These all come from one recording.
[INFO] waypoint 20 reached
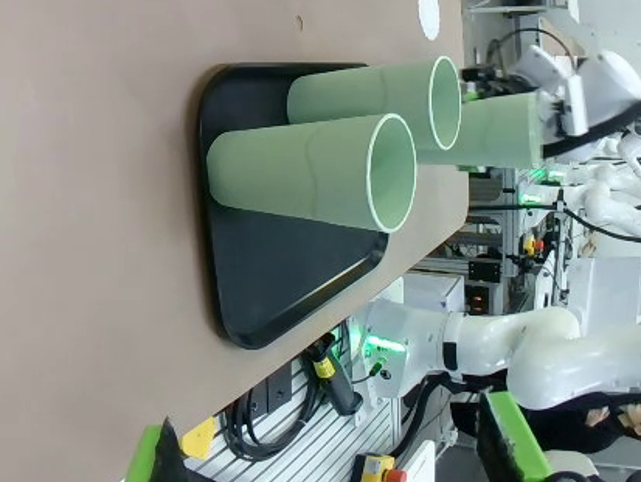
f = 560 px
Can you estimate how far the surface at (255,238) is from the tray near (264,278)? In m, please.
0.044

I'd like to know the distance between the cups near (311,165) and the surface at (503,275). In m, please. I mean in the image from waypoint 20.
2.411

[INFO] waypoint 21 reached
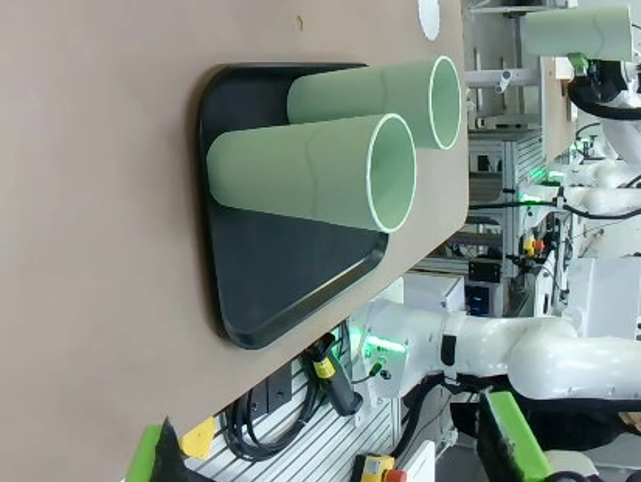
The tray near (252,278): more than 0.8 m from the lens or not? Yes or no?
no

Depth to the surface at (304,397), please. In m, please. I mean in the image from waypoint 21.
0.906

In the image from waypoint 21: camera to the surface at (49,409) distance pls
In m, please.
0.347

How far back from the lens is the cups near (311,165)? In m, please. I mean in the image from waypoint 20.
0.398

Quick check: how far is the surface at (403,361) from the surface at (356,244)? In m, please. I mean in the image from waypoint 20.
0.412

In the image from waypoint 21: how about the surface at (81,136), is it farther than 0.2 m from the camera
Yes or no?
yes

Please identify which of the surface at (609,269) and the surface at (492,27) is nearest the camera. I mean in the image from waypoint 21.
surface at (609,269)

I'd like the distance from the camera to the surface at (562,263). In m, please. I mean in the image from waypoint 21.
2.890

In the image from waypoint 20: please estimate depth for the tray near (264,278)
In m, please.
0.542

